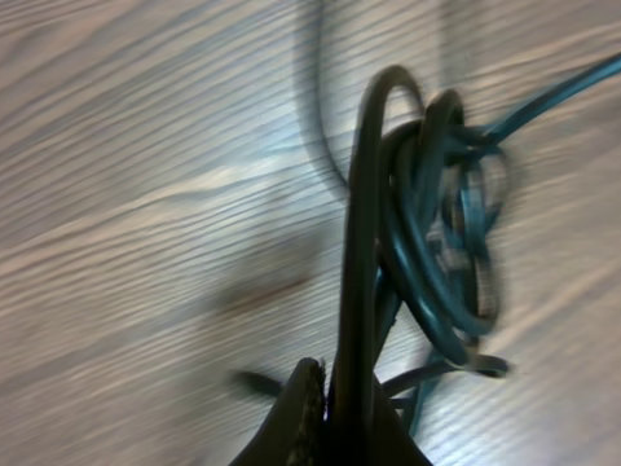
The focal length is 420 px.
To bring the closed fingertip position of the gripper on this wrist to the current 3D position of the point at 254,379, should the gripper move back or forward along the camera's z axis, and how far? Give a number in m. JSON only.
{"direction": "forward", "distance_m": 0.176}

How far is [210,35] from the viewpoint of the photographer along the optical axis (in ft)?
0.90

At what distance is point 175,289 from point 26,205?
102mm

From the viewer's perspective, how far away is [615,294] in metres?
0.28

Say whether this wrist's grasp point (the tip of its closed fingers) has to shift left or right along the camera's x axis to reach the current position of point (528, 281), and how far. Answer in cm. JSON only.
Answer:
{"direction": "right", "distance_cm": 14.6}

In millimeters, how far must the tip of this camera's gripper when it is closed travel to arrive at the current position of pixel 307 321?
180

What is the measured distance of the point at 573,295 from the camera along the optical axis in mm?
284

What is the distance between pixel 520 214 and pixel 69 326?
0.991 feet

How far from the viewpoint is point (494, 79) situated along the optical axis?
283 mm

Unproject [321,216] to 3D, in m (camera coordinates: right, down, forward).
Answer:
(0.008, -0.011, 0.275)

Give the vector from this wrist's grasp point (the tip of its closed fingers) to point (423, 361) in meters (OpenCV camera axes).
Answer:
(0.070, 0.053, 0.182)

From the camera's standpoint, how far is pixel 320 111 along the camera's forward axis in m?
0.28

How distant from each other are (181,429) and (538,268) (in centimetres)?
26.0

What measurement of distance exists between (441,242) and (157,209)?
18.5cm

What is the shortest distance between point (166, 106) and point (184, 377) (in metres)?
0.17

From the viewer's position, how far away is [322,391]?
0.08 metres

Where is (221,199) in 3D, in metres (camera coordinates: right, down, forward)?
(-0.056, -0.021, 0.272)

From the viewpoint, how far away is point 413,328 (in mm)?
277

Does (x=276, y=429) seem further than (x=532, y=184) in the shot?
No

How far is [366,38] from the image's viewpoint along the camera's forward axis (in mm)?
279

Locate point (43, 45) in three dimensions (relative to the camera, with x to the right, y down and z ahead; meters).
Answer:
(-0.163, -0.115, 0.269)

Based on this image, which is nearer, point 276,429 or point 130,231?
point 276,429

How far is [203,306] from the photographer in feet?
0.89

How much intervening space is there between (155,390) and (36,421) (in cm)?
7.1

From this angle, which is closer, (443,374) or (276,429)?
(276,429)
